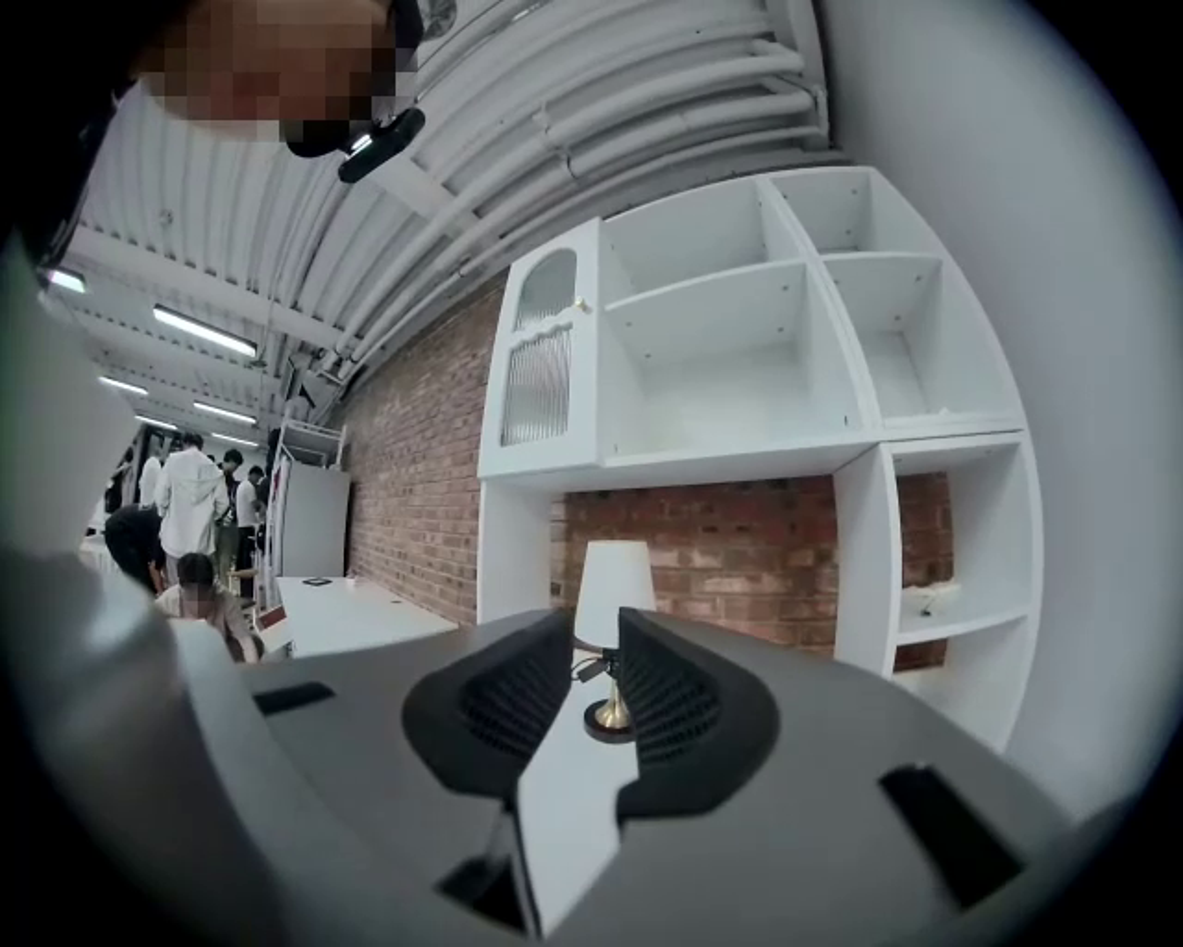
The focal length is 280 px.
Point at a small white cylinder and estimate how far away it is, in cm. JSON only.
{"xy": [618, 578], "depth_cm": 45.9}
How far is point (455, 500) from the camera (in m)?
1.15
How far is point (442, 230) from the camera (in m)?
1.04
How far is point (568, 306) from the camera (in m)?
0.56
